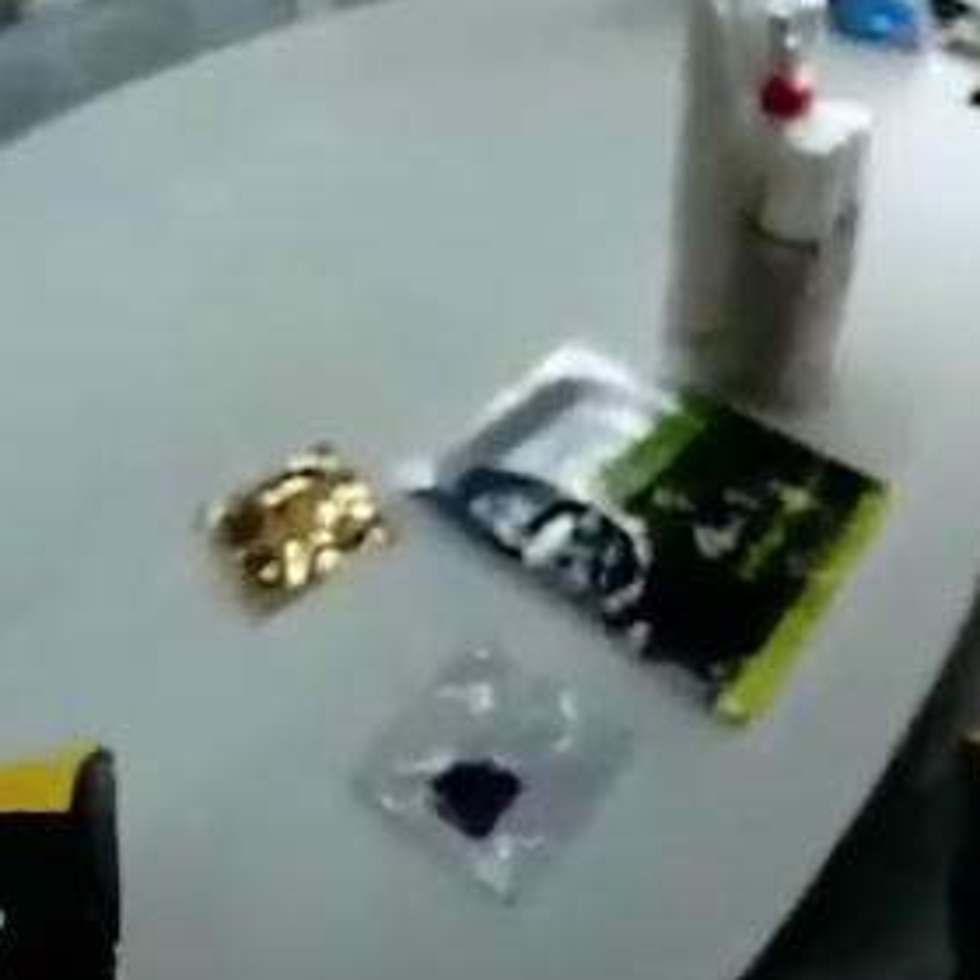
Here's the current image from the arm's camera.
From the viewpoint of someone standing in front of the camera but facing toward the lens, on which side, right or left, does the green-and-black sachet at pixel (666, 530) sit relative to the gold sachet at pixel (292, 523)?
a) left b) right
a
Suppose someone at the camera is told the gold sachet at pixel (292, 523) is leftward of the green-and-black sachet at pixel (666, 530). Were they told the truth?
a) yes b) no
a
